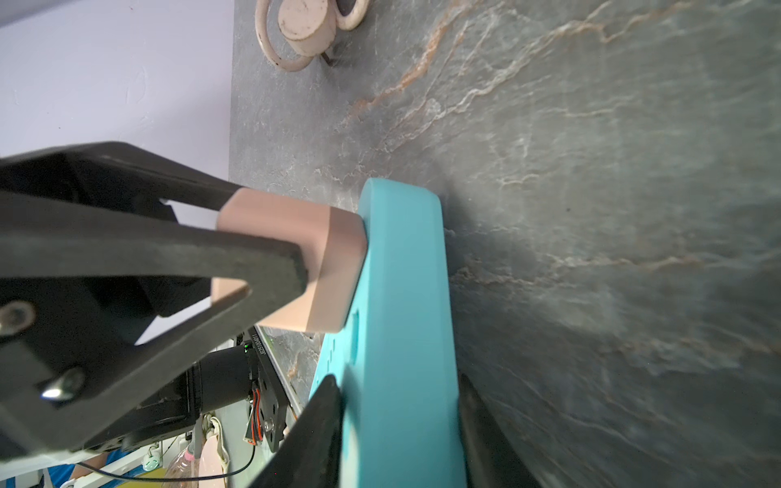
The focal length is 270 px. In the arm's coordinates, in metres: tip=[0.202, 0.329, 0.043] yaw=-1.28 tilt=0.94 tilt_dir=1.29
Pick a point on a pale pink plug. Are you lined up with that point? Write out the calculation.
Pale pink plug: pixel (321, 261)
Where the gripper would land if it went straight down: (458, 360)
Offset right in the picture ≈ -0.011 m
Offset up in the picture ≈ 0.044 m
Picture right, in the arm's axes = (cos(yaw), sin(yaw)) = (cos(-1.28), sin(-1.28)) = (0.287, -0.958)
Picture up, in the arm's axes = (-sin(yaw), cos(yaw)) = (0.958, 0.287)
Move = offset right · picture right + offset up · picture up = -0.011 · (0.287, -0.958) + 0.044 · (0.958, 0.287) = (0.039, 0.023) m
Target = tip + move = (0.202, 0.329) + (0.039, 0.023) = (0.241, 0.352) m
Length of the move = √(0.039² + 0.023²) = 0.045 m
Lined up (within 0.02 m)? 0.045 ≥ 0.02, so no
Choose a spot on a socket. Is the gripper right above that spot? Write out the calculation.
Socket: pixel (402, 275)
Where the gripper would land if it went straight down: (458, 360)
Offset right in the picture ≈ 0.004 m
Offset up in the picture ≈ 0.039 m
Picture right, in the arm's axes = (cos(yaw), sin(yaw)) = (cos(-1.28), sin(-1.28)) = (0.287, -0.958)
Picture up, in the arm's axes = (-sin(yaw), cos(yaw)) = (0.958, 0.287)
Move = offset right · picture right + offset up · picture up = 0.004 · (0.287, -0.958) + 0.039 · (0.958, 0.287) = (0.039, 0.007) m
Target = tip + move = (0.202, 0.329) + (0.039, 0.007) = (0.241, 0.336) m
Length of the move = √(0.039² + 0.007²) = 0.040 m
Lined up (within 0.02 m)? 0.040 ≥ 0.02, so no
